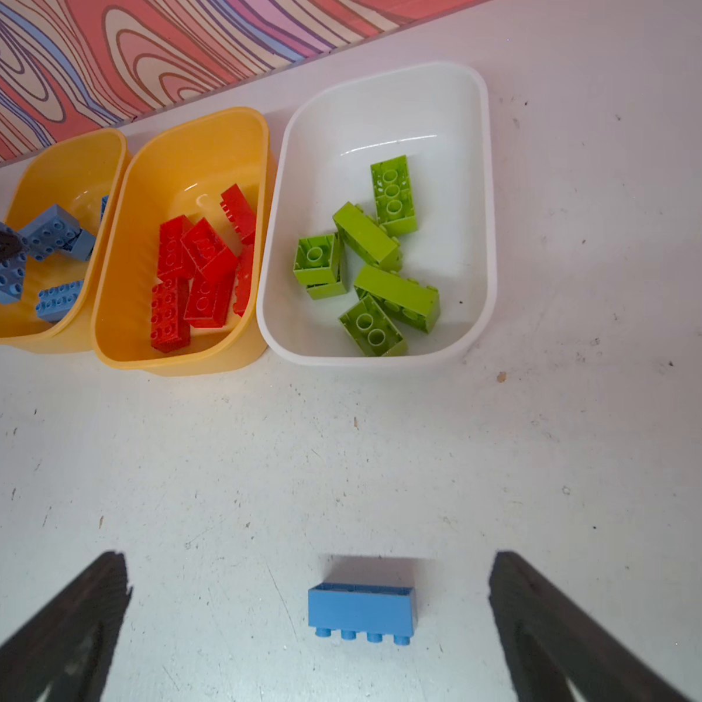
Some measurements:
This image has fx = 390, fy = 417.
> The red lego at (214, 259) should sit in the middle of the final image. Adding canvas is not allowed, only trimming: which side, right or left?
right
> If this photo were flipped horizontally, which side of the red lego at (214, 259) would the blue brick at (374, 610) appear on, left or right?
left
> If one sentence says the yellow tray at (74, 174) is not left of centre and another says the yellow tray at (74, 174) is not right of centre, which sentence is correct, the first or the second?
the second
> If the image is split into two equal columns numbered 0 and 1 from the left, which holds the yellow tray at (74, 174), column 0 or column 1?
column 0
